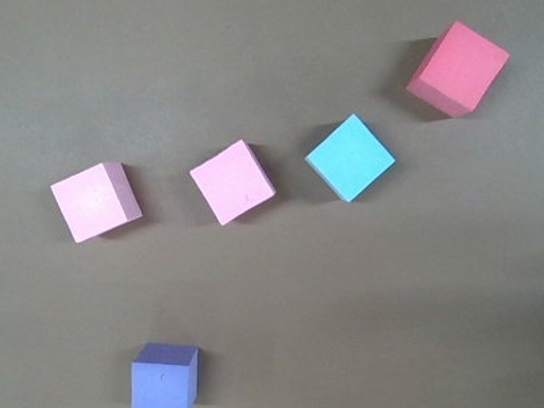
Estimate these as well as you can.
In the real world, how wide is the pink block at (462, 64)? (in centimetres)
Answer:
roughly 6.3 cm
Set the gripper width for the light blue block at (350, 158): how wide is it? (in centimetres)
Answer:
roughly 6.1 cm
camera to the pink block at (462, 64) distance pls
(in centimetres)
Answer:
roughly 47.6 cm
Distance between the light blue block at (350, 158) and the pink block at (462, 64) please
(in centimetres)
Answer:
roughly 13.1 cm
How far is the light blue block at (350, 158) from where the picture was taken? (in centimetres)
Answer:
roughly 49.5 cm
